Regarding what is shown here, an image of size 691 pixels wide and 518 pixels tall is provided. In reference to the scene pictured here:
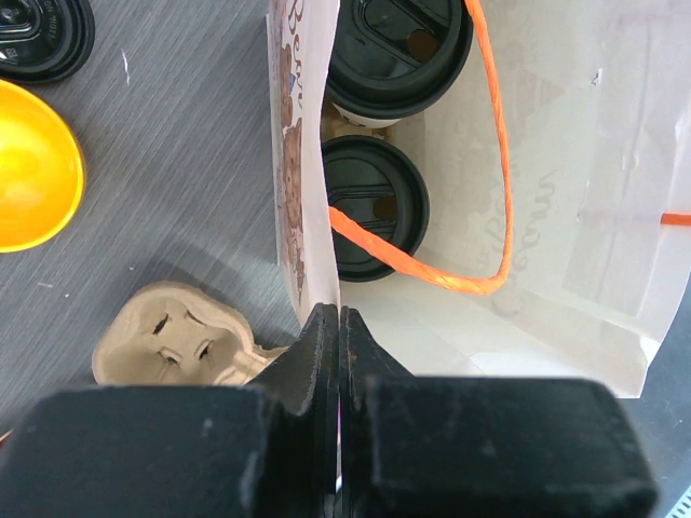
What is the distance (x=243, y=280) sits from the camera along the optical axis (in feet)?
1.251

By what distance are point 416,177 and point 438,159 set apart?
3.65 inches

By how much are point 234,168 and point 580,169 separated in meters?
0.264

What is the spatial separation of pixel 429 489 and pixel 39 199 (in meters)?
0.361

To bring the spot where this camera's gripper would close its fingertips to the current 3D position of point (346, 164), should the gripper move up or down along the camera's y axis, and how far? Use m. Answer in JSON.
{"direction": "up", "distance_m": 0.073}

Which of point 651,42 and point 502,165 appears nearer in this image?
point 651,42

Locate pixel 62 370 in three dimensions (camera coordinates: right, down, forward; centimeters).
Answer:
(-24.6, 9.5, 36.2)

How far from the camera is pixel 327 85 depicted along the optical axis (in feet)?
0.700

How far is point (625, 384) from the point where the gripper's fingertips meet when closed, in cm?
11.3

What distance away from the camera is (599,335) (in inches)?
7.04

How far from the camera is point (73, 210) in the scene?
0.940 ft

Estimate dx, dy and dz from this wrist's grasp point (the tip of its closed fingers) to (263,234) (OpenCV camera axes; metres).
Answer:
(-0.070, -0.042, 0.227)

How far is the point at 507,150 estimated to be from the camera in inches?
9.42

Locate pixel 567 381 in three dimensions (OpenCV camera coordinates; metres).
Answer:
(0.018, 0.010, 0.035)

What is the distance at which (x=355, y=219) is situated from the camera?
0.810ft

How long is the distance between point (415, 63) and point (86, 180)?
274mm

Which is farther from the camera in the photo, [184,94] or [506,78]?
[184,94]

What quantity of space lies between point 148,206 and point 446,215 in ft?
0.790

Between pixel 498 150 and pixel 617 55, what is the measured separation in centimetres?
8.5

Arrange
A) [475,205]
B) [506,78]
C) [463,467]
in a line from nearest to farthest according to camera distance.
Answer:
[463,467] → [506,78] → [475,205]

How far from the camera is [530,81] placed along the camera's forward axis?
0.216 m

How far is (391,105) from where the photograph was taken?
0.723ft

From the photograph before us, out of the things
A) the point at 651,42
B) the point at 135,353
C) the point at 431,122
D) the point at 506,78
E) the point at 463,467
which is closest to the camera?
the point at 463,467

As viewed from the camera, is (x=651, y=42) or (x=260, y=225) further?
(x=260, y=225)

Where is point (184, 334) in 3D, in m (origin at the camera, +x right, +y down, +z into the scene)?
(-0.140, 0.063, 0.364)

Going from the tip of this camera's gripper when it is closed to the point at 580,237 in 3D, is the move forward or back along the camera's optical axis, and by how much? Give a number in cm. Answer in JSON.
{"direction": "forward", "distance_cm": 4.3}

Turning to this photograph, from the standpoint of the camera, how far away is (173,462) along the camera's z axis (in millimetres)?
30
